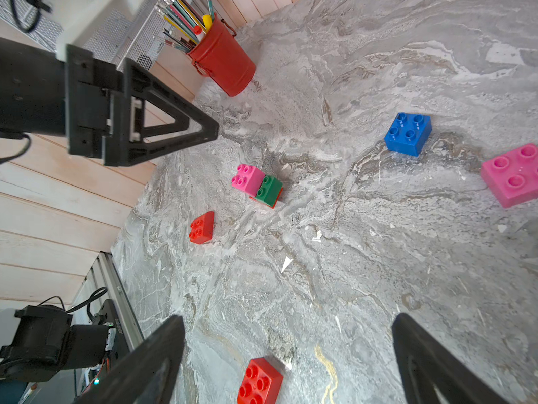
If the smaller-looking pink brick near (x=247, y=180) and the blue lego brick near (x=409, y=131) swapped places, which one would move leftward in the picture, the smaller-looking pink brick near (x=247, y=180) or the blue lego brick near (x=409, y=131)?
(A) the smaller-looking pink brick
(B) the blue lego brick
(B)
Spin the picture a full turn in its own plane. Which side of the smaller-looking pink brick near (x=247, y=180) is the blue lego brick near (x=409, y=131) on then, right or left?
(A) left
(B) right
(B)
